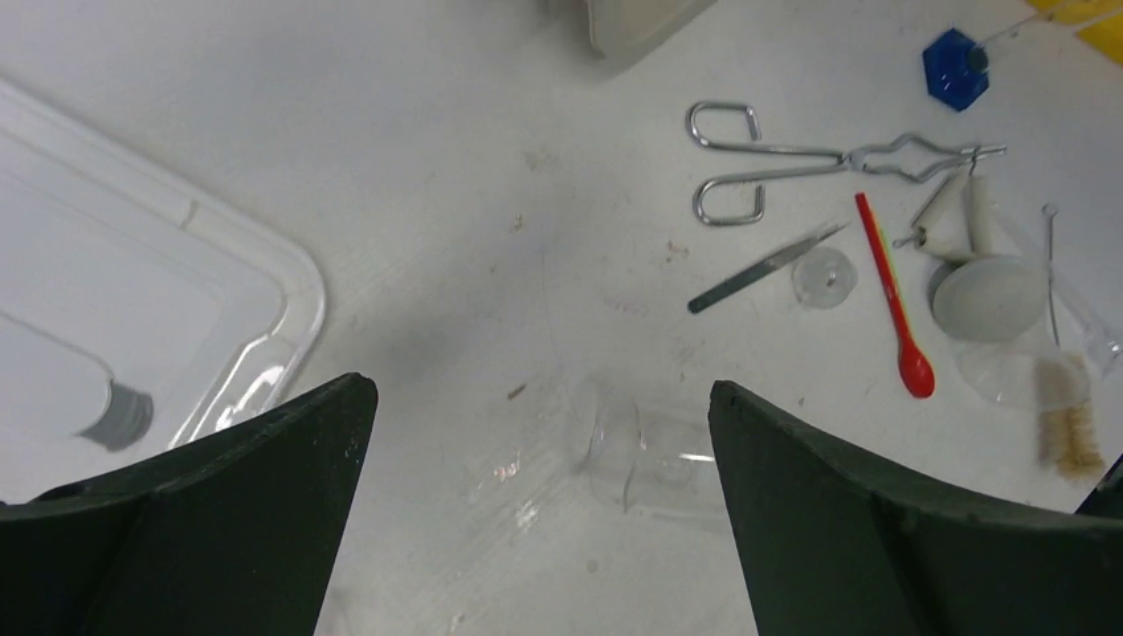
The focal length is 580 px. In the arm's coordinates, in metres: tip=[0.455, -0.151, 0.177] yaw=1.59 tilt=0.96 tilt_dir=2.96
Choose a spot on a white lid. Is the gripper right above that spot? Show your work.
White lid: pixel (162, 298)
Going straight down, the gripper lands at: (467, 368)
Offset right in the image ≈ -0.144 m
Offset up in the image ≈ 0.033 m
Image right, in the arm's axes = (cos(yaw), sin(yaw)) = (cos(1.59), sin(1.59)) = (-0.019, 1.000)
Image up, in the arm's axes = (-sin(yaw), cos(yaw)) = (-1.000, -0.019)
Move = offset right × image right + offset up × image up = -0.144 × (-0.019, 1.000) + 0.033 × (-1.000, -0.019) = (-0.030, -0.145) m
New position = tip + move = (0.455, -0.151) + (-0.030, -0.145) = (0.425, -0.296) m
Length of the move = √((-0.030)² + (-0.145)²) = 0.148 m
Lined up (within 0.02 m)? 0.148 ≥ 0.02, so no
